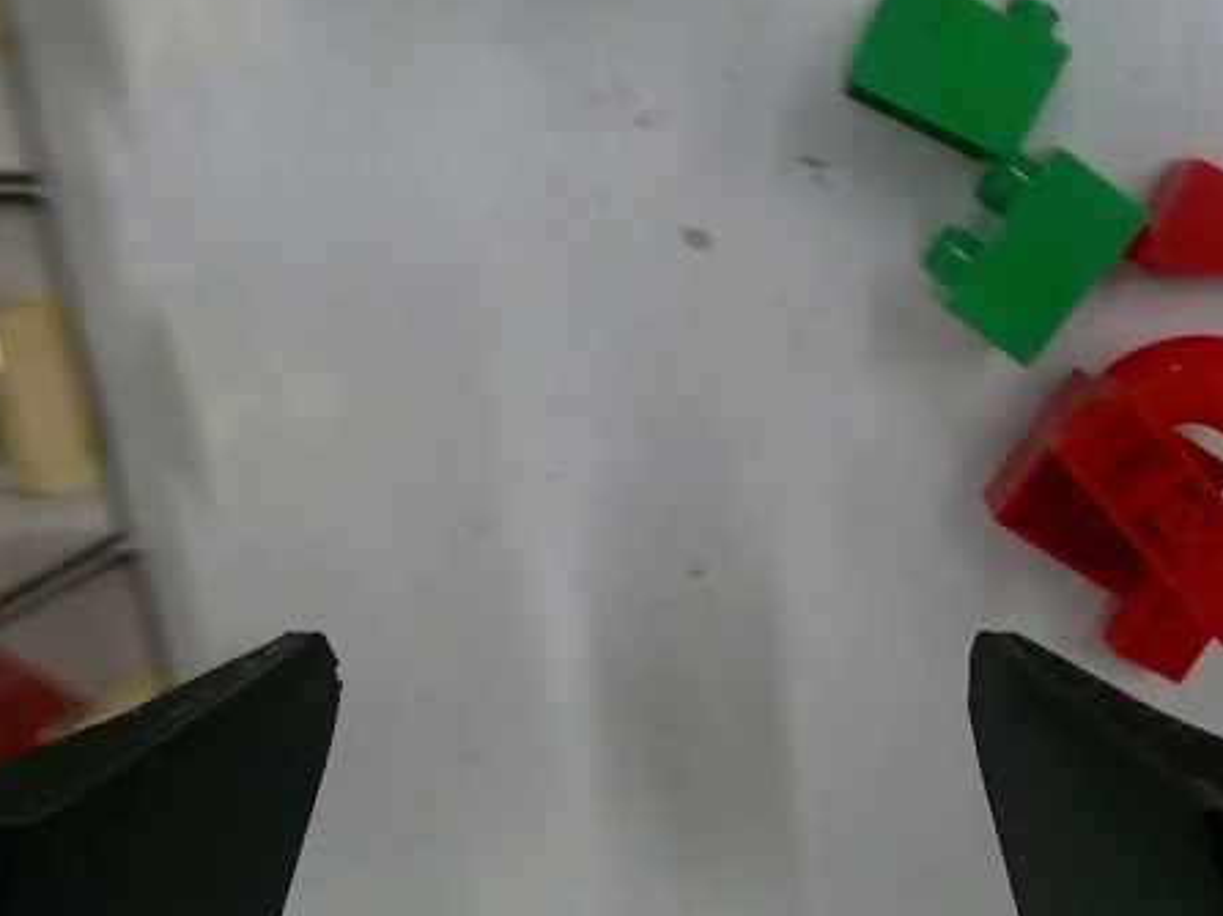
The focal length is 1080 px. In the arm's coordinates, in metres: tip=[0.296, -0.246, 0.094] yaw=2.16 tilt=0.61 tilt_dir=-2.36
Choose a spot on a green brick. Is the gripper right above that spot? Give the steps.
Green brick: at (955, 67)
Where the gripper would land: (713, 501)
Offset right in the picture ~ 0.044 m
Offset up in the picture ~ 0.081 m
Picture right, in the arm's axes = (cos(yaw), sin(yaw)) = (cos(2.16), sin(2.16)) = (-0.556, 0.831)
Picture up, in the arm's axes = (-sin(yaw), cos(yaw)) = (-0.831, -0.556)
Move = offset right * picture right + offset up * picture up = 0.044 * (-0.556, 0.831) + 0.081 * (-0.831, -0.556) = (-0.092, -0.008) m
Target = tip + move = (0.296, -0.246) + (-0.092, -0.008) = (0.204, -0.254) m
Distance to move = sqrt((-0.092)**2 + (-0.008)**2) = 0.092 m
Lined up (within 0.02 m)? 0.092 >= 0.02, so no
